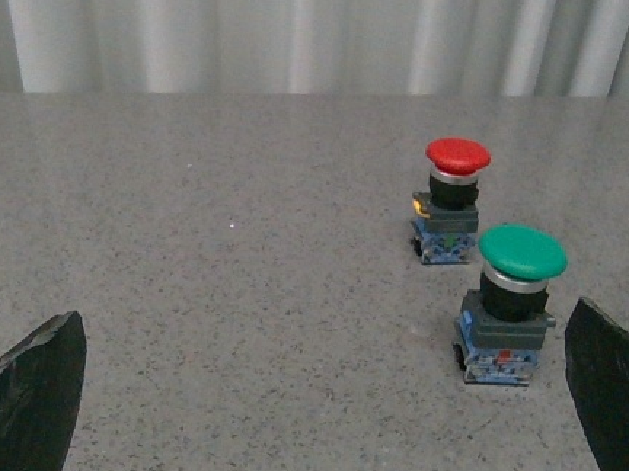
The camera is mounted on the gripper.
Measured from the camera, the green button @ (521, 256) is 0.260 m away.
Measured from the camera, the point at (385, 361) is 0.308 m away.
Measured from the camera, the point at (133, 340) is 0.307 m away.
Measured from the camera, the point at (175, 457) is 0.250 m away.
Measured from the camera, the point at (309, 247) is 0.395 m away.
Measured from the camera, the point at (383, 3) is 0.627 m away.
